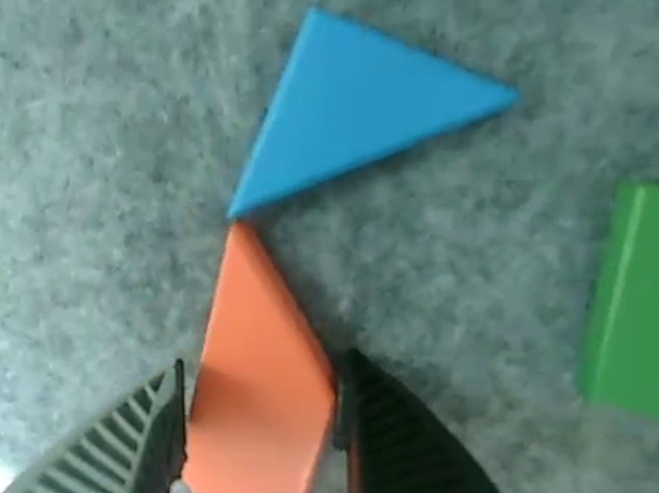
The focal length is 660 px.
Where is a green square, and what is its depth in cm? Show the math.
Position in the image: (656, 308)
Edges: (647, 184), (647, 413)
Apparent size = 413 − 184 = 229 px
Physical size ≈ 3.5 cm
Depth = focal length × physical size / apparent size = 660 × 3.5 / 229 = 10.1 cm
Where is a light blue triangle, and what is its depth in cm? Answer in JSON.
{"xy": [359, 103], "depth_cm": 10.0}
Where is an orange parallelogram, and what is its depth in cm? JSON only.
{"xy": [257, 450], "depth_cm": 11.9}
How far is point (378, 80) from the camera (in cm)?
9.8
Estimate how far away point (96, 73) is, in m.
0.106
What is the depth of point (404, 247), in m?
0.107
